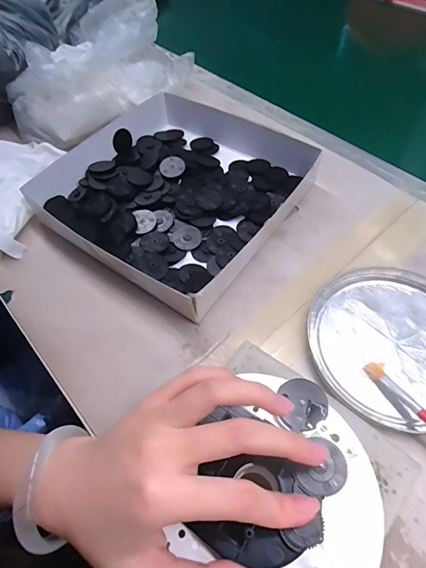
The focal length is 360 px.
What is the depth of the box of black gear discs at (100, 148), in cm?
35.6
